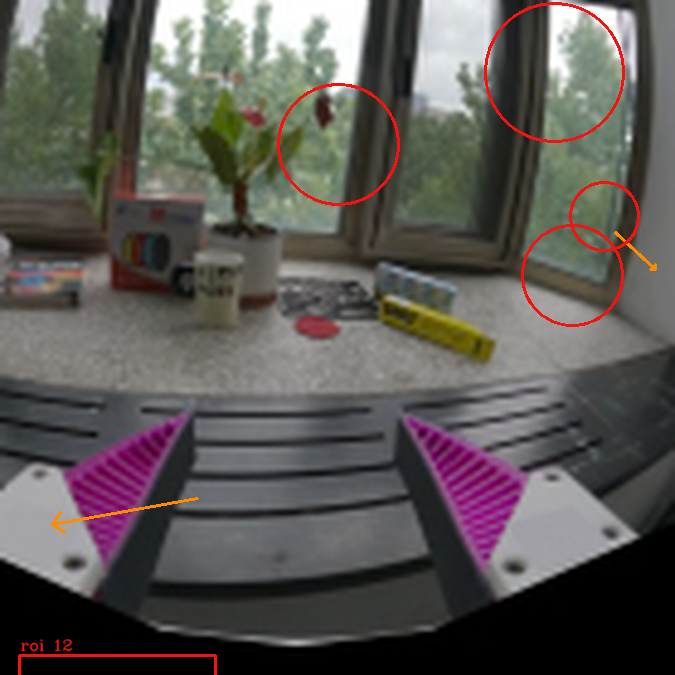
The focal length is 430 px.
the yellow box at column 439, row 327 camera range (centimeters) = 85.7
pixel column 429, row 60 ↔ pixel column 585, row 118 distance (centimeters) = 60.2
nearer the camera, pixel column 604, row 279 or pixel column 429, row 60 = pixel column 429, row 60
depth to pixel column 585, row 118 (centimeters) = 115.2
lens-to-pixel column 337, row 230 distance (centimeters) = 131.8
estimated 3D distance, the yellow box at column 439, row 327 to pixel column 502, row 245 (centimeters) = 72.7
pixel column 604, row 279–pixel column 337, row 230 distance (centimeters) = 96.7
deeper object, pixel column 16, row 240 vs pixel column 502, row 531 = pixel column 16, row 240
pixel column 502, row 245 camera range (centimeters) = 140.4
